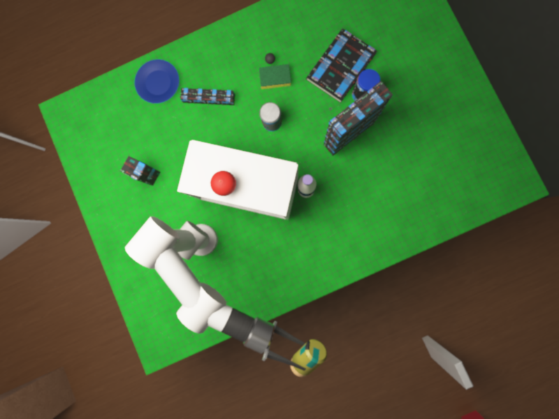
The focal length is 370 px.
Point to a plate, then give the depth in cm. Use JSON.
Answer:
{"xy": [156, 81], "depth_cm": 141.5}

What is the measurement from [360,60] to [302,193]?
1.821ft

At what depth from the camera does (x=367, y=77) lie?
4.055ft

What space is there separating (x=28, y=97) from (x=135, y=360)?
166.5 centimetres

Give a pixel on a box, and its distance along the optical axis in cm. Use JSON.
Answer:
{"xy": [207, 96], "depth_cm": 136.2}

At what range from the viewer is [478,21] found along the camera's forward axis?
1266 mm

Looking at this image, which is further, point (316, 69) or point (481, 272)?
point (481, 272)

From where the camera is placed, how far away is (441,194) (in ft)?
4.355

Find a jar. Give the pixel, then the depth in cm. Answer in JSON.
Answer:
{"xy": [309, 357], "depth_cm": 92.3}

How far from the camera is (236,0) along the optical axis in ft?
7.094

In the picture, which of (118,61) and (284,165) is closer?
(284,165)

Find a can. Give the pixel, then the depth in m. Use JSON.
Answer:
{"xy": [270, 116], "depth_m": 1.271}

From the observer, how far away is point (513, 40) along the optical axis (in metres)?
1.160

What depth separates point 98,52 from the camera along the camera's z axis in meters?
2.185

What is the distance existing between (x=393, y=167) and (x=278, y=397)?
1393 millimetres

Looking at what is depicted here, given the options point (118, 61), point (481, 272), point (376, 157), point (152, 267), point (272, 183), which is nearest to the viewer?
point (152, 267)

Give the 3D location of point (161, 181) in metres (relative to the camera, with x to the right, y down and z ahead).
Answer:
(-0.444, -0.107, 1.388)

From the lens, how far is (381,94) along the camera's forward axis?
3.555ft

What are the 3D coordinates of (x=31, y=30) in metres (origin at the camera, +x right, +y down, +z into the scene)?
(-1.498, -1.081, 2.220)

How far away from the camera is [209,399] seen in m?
1.999

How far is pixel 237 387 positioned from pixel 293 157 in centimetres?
134.7
